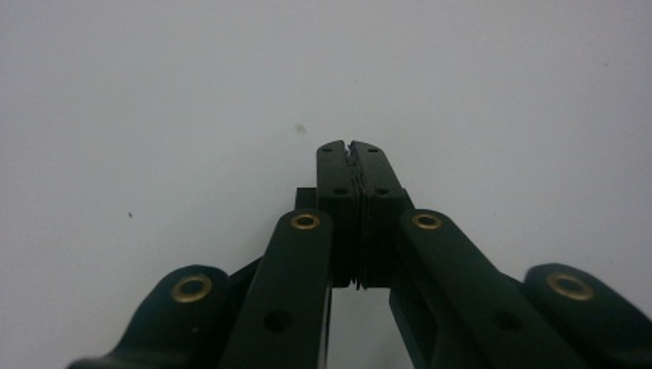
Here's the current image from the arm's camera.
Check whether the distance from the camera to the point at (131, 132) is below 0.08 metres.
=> no
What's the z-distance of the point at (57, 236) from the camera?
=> 0.129 metres
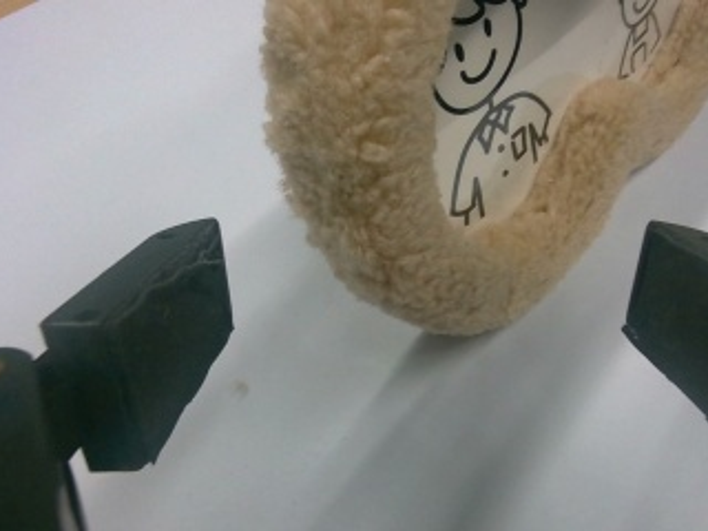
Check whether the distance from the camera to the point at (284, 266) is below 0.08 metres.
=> no
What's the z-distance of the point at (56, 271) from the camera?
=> 0.197 metres
